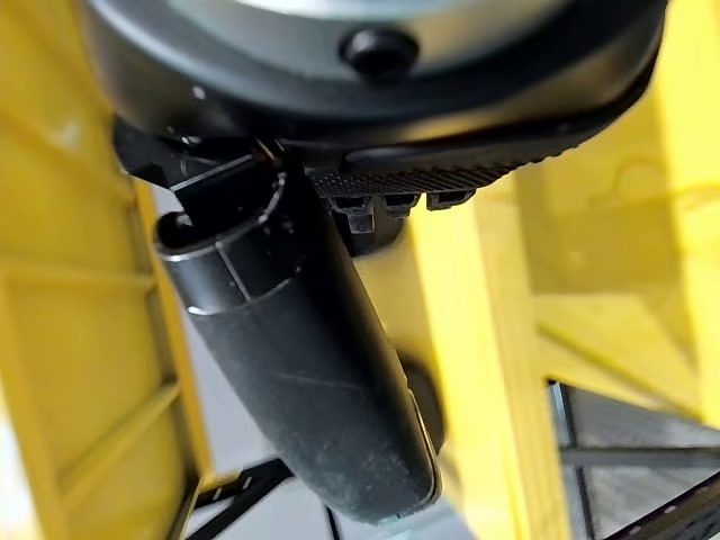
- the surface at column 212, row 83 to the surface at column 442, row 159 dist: 0.040 m.
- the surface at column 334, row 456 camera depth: 0.079 m.
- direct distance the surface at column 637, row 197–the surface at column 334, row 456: 0.575 m.
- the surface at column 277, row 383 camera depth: 0.070 m.
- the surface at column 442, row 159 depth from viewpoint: 0.064 m.
